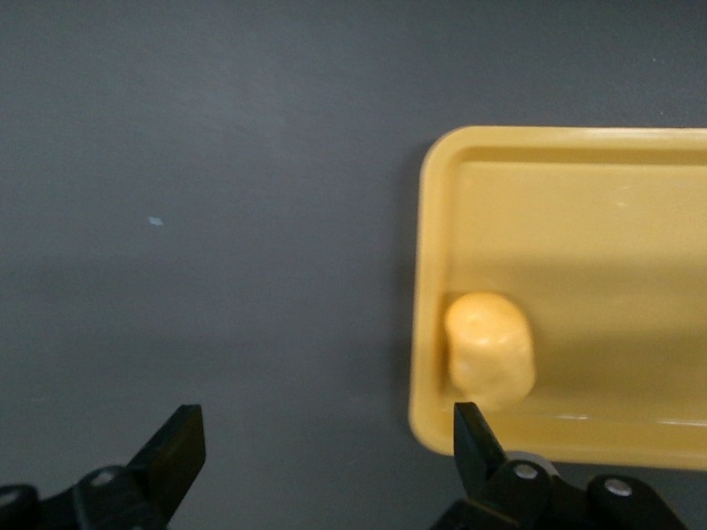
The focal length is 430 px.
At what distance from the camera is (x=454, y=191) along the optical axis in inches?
12.90

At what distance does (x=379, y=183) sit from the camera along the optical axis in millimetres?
334

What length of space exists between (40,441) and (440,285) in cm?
40.8

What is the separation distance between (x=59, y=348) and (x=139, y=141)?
0.205 meters

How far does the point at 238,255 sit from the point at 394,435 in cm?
20.8

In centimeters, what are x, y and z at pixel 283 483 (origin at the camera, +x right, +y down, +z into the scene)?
(-6.9, 20.0, 39.9)

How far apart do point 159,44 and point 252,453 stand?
0.353 metres

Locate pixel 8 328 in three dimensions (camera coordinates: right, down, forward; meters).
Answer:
(-0.317, 0.053, 0.386)

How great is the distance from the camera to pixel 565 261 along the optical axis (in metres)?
0.332

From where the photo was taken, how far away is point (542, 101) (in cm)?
31.2

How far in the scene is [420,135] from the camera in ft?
1.062

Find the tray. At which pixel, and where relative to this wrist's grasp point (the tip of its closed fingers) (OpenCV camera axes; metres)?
(574,220), offset (0.177, -0.100, 0.160)

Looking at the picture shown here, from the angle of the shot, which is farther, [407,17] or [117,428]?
[117,428]

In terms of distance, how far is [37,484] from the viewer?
42.1cm

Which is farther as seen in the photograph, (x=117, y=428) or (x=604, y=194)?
(x=117, y=428)

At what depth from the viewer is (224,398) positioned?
0.384 meters

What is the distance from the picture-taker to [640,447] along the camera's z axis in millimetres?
341

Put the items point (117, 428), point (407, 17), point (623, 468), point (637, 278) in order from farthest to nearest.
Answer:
point (117, 428), point (623, 468), point (637, 278), point (407, 17)
